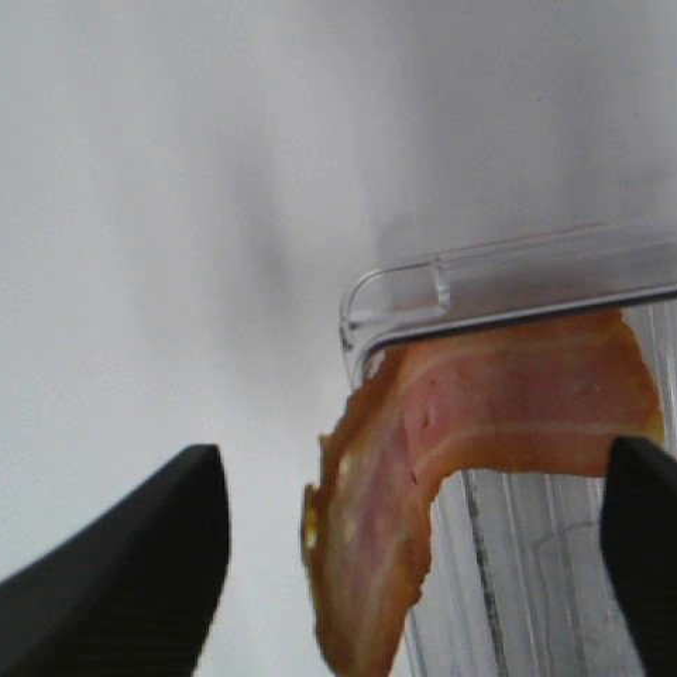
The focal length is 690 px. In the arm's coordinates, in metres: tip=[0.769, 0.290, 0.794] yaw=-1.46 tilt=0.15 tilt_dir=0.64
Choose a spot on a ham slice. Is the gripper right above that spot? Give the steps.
Ham slice: pixel (533, 395)
Going straight down, the gripper lands at: (423, 399)
Offset right in the picture ≈ 0.028 m
Offset up in the picture ≈ -0.004 m
Picture right, in the arm's axes = (cos(yaw), sin(yaw)) = (cos(-1.46), sin(-1.46)) = (0.111, -0.994)
Picture up, in the arm's axes = (-sin(yaw), cos(yaw)) = (0.994, 0.111)
Move = offset right × picture right + offset up × picture up = 0.028 × (0.111, -0.994) + (-0.004) × (0.994, 0.111) = (-0.001, -0.028) m
Goal = tip + move = (0.769, 0.290) + (-0.001, -0.028) = (0.768, 0.262) m
Length of the move = √((-0.001)² + (-0.028)²) = 0.028 m
Lined up (within 0.02 m)? 0.028 ≥ 0.02, so no
